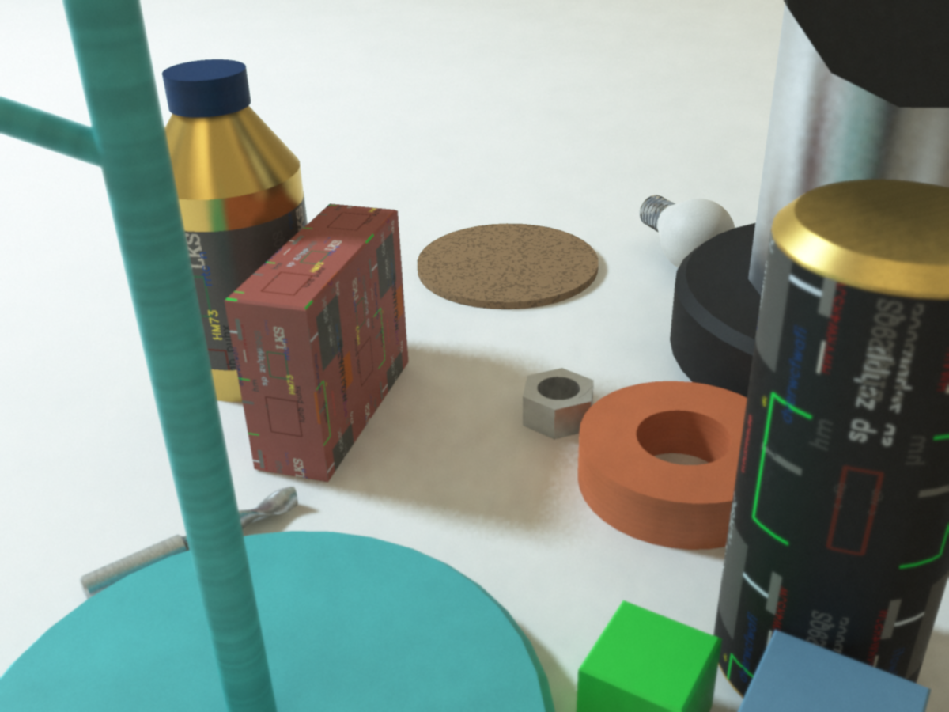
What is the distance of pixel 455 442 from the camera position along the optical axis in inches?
14.45

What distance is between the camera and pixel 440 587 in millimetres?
283

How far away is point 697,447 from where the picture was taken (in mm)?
353

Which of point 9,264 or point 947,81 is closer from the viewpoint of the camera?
point 947,81

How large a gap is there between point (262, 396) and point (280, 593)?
78 millimetres

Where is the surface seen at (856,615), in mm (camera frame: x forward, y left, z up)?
(227, -88, -60)

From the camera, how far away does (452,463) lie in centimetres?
35.6

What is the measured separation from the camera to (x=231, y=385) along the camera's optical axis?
390mm

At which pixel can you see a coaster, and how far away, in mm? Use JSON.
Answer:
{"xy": [508, 266], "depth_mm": 486}

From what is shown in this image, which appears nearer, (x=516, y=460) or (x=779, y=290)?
(x=779, y=290)

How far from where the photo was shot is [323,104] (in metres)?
0.744

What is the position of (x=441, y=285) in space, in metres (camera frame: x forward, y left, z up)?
(0.470, 0.016, 0.034)

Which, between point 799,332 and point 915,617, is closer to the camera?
point 799,332

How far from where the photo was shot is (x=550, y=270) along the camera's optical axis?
1.577ft

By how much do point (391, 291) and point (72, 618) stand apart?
167 millimetres

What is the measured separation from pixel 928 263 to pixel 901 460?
1.69 inches

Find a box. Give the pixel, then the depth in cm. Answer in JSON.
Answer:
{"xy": [319, 339], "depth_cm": 32.5}

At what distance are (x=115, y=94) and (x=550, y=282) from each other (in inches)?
12.84

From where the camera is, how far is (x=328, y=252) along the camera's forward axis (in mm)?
347
